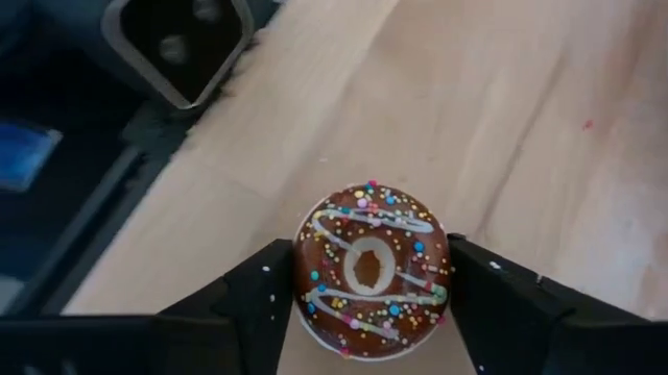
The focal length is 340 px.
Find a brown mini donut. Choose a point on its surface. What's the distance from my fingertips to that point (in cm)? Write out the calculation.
Where the fingertips would meet: at (368, 246), depth: about 10.9 cm
Brown mini donut: at (372, 301), depth: about 8.6 cm
Forward = object depth - fingertip depth = 8.6 - 10.9 = -2.3 cm
Right of the fingertips: about -0.1 cm
Down from the fingertips: about 1.0 cm
Distance = sqrt(forward^2 + right^2 + down^2) = sqrt((-2.3)^2 + (-0.1)^2 + 1.0^2) = 2.5 cm
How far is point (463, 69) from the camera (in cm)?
12.9
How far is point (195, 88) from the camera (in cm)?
11.6
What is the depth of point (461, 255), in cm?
9.1
